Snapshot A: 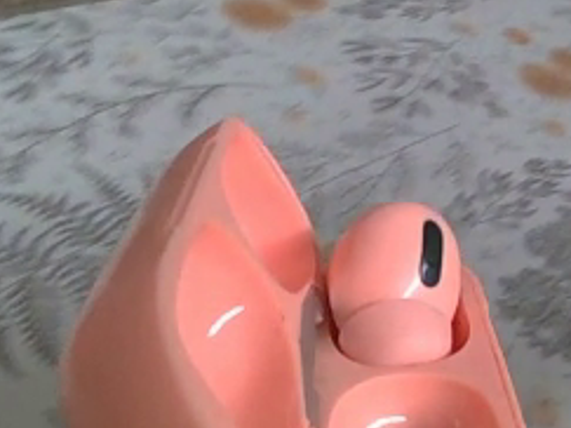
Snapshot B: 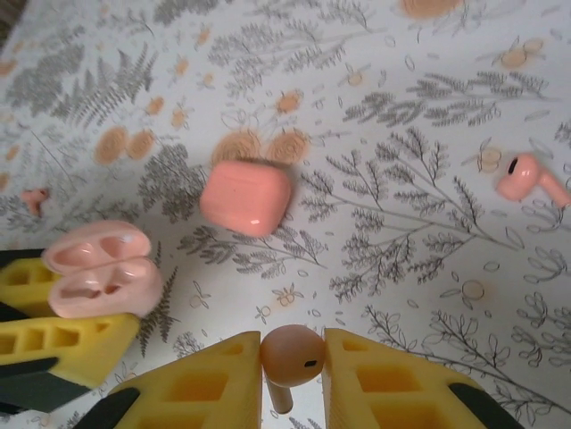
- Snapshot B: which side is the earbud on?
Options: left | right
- right
